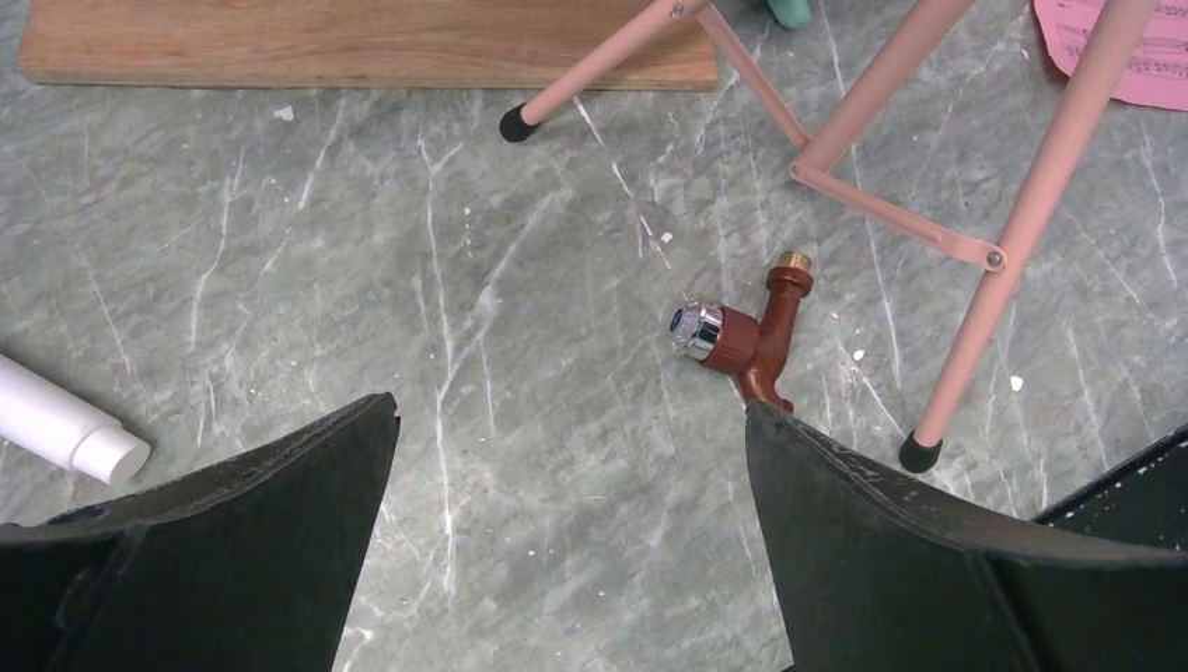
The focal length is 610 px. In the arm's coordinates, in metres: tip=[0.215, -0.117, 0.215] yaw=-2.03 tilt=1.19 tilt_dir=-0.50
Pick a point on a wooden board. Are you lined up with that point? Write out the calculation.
Wooden board: at (150, 42)
Spot straight below the gripper: (543, 477)
Error right in the picture ≈ -0.260 m
Error up in the picture ≈ 0.261 m
Picture right, in the arm's axes = (cos(yaw), sin(yaw)) = (cos(-2.03), sin(-2.03)) = (-0.443, -0.896)
Picture up, in the arm's axes = (-sin(yaw), cos(yaw)) = (0.896, -0.443)
Move = error right * picture right + error up * picture up = -0.260 * (-0.443, -0.896) + 0.261 * (0.896, -0.443) = (0.349, 0.117) m
Goal = tip + move = (0.215, -0.117) + (0.349, 0.117) = (0.564, 0.000) m
Distance to move = sqrt(0.349^2 + 0.117^2) = 0.368 m
Lined up (within 0.02 m)? 0.368 >= 0.02, so no
